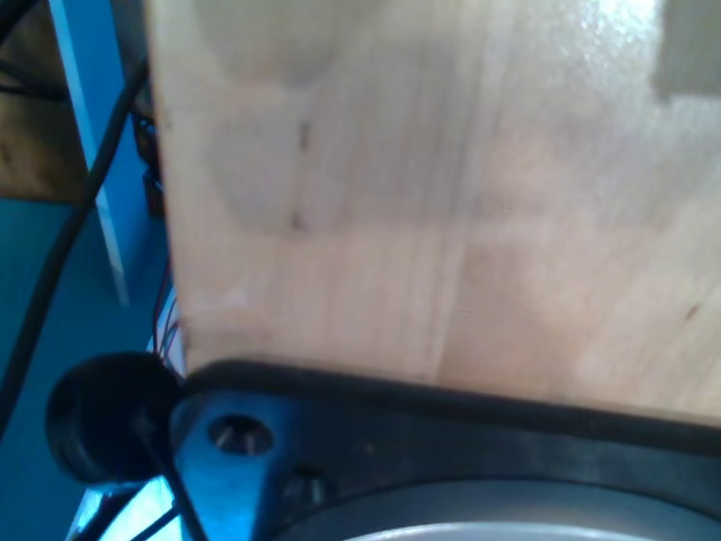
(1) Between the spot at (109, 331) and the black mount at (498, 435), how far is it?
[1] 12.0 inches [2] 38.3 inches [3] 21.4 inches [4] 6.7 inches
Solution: 2
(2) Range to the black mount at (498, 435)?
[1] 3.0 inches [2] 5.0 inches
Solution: 2
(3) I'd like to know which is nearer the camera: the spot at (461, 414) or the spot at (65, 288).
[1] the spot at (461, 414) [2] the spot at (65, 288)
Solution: 1
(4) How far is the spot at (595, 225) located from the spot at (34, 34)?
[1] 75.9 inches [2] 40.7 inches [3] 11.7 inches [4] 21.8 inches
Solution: 2
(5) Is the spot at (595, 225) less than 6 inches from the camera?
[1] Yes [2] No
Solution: 1
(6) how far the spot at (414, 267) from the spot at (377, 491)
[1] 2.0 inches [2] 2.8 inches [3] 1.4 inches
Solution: 1
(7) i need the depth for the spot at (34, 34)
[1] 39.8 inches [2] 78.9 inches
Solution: 1
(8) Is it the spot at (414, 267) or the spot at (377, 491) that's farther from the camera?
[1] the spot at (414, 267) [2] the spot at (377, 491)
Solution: 2
